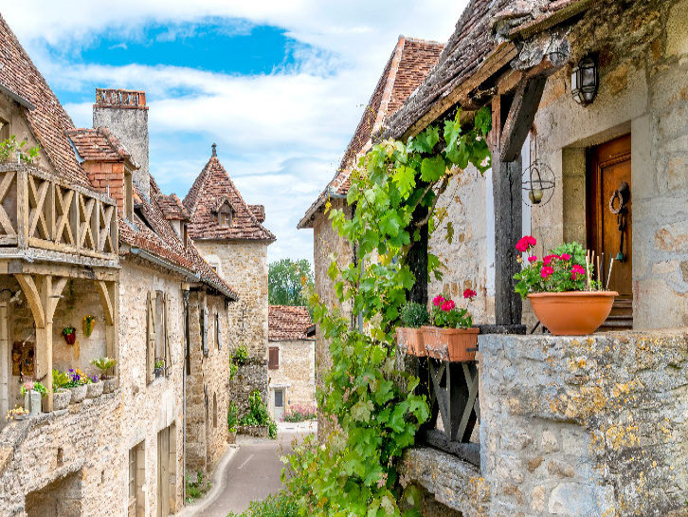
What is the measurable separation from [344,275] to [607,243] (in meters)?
2.03

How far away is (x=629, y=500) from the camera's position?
3.48 meters

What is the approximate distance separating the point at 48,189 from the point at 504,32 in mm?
6619

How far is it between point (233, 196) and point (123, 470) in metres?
16.9

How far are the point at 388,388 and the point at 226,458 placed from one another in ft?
60.7

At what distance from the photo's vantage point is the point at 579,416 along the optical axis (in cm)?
350

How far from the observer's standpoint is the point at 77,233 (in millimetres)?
9336

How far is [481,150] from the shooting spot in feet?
16.7

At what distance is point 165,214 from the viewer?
18.5m

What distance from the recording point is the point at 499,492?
392 cm

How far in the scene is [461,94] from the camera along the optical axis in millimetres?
4759

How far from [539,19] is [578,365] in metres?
1.76

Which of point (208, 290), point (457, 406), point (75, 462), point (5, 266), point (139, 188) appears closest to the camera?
point (457, 406)

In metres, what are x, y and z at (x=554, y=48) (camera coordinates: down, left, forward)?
(-1.08, -1.08, 3.73)

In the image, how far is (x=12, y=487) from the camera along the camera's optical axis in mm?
7692

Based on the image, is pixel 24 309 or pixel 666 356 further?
pixel 24 309

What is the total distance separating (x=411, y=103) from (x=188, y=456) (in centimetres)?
1500

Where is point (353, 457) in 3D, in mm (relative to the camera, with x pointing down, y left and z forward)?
(1599, -66, 5325)

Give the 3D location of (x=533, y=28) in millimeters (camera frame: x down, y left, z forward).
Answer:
(-1195, -977, 3761)

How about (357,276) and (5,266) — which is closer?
(357,276)

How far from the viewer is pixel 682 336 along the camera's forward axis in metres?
3.67

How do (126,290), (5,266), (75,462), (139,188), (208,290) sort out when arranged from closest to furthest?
1. (5,266)
2. (75,462)
3. (126,290)
4. (139,188)
5. (208,290)

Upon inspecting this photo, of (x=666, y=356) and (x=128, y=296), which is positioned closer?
(x=666, y=356)
